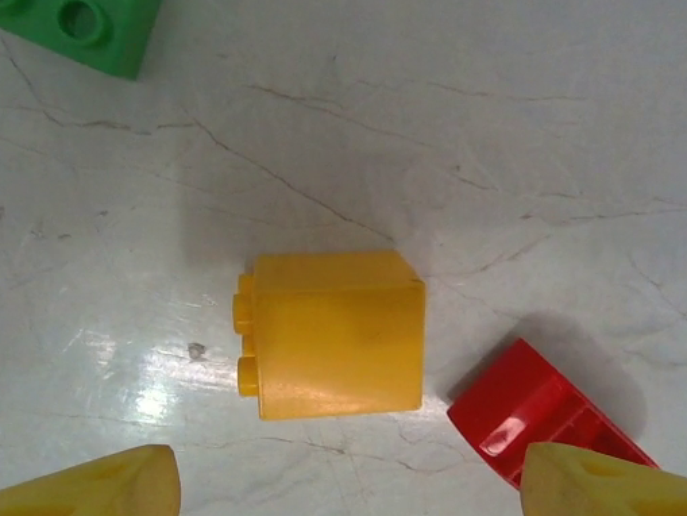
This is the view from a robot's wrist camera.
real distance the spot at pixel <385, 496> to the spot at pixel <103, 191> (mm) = 122
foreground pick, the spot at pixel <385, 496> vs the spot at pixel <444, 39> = spot at pixel <444, 39>
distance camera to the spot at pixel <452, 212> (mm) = 146
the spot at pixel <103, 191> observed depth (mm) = 133
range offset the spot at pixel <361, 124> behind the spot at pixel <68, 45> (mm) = 28
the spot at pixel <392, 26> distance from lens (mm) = 132
